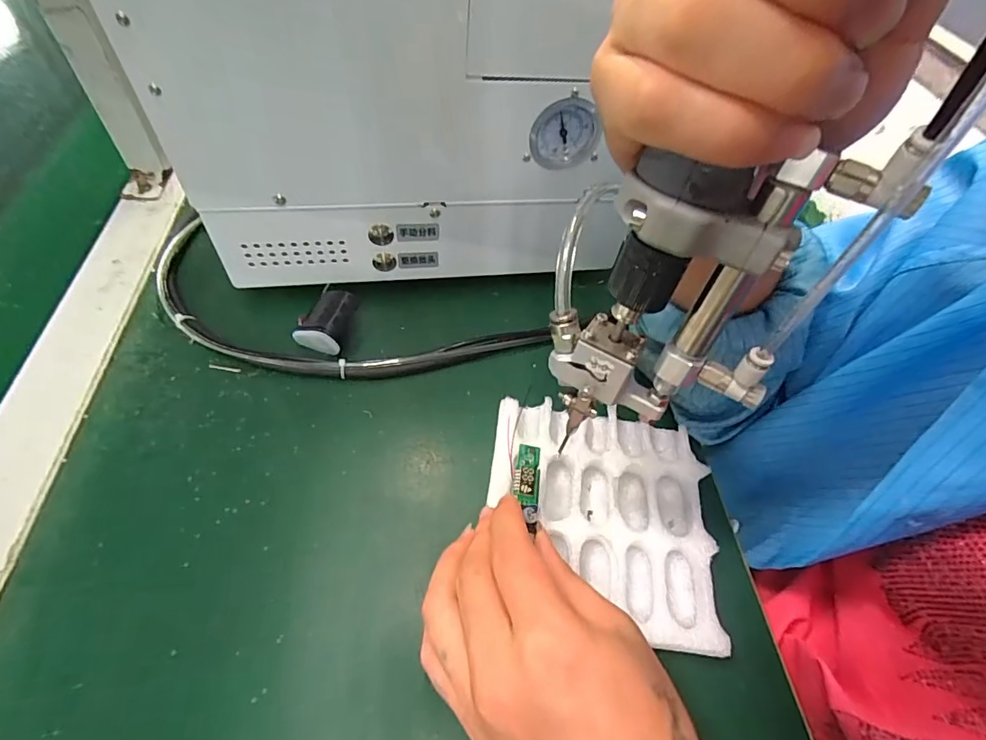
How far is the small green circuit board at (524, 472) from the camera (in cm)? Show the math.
Opposite edges: (526, 444), (521, 507)
Actual size ~ 3.4 cm
Size in the image = sqrt((526 - 521)**2 + (507 - 444)**2) = 63 px
Focal length ~ 480 px
Distance = focal length * actual size / size in the image = 480 * 3.4 / 63 = 25.9 cm
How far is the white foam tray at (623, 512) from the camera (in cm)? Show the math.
Opposite edges: (655, 427), (655, 649)
Actual size ~ 13.2 cm
Size in the image = 649 - 427 = 222 px
Distance = focal length * actual size / size in the image = 480 * 13.2 / 222 = 28.5 cm
